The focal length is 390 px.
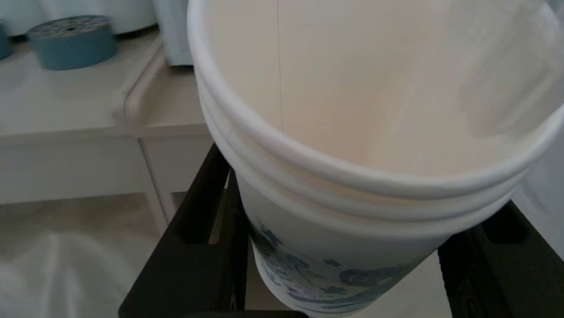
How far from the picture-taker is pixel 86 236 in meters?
0.717

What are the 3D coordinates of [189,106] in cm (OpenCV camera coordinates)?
(-10.9, -6.3, 47.3)

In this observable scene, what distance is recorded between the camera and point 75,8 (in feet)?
2.172

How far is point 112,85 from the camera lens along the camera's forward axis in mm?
544

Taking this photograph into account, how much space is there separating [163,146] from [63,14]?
0.384 meters

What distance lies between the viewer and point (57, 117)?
47.9 cm

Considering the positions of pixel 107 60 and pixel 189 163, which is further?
pixel 107 60

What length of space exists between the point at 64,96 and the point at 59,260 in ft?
1.109

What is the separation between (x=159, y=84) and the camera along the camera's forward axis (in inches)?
19.80

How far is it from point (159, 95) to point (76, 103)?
0.107 m

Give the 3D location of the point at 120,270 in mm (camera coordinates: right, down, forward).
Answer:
(-290, 200, 731)

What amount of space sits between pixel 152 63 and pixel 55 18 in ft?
0.968

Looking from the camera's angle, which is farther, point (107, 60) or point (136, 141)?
point (107, 60)

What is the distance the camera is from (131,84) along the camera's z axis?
472mm

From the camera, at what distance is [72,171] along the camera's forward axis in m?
0.490

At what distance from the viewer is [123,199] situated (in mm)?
777

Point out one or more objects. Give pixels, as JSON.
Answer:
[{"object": "cup", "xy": [315, 276]}]
